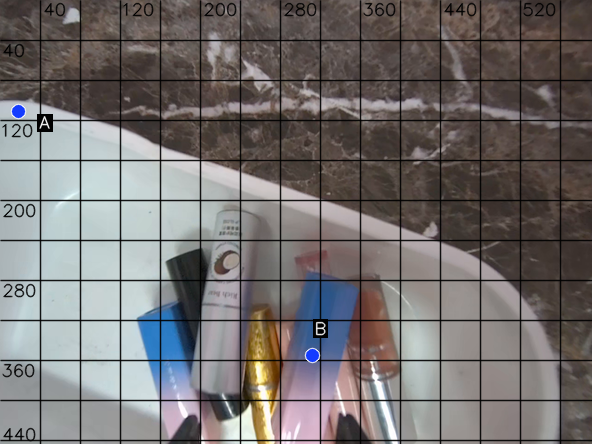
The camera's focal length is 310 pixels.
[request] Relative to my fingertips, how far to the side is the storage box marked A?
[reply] 0.090 m to the left.
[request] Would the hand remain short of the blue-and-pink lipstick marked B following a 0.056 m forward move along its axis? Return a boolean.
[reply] False
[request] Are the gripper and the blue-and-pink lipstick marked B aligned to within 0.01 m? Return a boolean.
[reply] False
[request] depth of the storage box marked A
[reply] 0.111 m.
